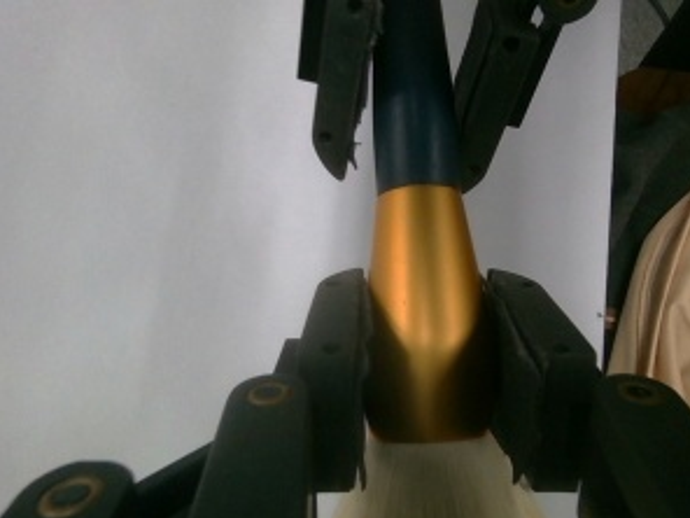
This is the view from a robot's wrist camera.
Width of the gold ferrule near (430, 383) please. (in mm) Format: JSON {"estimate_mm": 17}
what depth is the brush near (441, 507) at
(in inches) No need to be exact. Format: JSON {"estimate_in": 3}
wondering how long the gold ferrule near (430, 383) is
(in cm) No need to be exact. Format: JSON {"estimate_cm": 4}
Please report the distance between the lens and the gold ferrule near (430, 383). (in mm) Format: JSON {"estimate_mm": 78}
